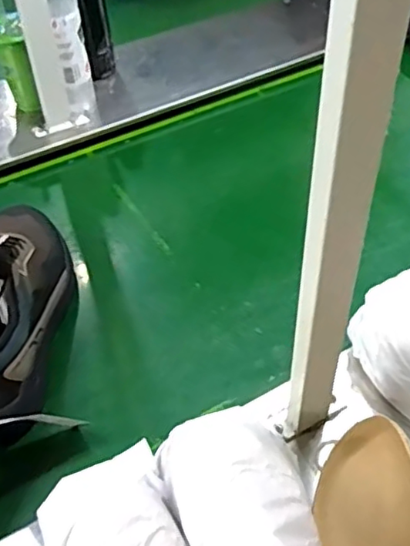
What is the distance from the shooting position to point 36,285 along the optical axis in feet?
2.215

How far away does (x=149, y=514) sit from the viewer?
0.423 metres

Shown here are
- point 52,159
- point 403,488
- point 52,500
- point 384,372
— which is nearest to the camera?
point 52,500

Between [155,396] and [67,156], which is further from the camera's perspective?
[67,156]

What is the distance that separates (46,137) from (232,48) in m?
0.418

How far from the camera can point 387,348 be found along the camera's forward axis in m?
0.592

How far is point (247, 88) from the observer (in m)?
1.069

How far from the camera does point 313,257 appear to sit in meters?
0.436

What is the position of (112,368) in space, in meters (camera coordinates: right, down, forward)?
(-0.107, 0.114, 0.700)

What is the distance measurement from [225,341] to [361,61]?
0.437m

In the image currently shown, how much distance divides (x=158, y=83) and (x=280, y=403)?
67.2cm

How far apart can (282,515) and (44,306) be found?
397 mm

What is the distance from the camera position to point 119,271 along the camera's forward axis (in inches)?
31.82

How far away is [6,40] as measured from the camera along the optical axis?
94.4 centimetres

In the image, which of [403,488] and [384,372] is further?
[384,372]

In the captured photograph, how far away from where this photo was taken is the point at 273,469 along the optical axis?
0.451 metres

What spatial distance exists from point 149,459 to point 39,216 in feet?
1.378

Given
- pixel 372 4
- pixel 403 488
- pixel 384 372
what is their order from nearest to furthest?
pixel 372 4, pixel 403 488, pixel 384 372

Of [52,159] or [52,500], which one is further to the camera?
[52,159]

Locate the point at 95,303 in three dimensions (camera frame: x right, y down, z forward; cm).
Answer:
(-13.7, 4.2, 76.8)

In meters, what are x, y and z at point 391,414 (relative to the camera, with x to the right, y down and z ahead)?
(0.195, 0.150, 0.618)

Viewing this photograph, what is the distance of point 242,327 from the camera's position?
28.82 inches

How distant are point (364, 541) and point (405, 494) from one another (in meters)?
0.057
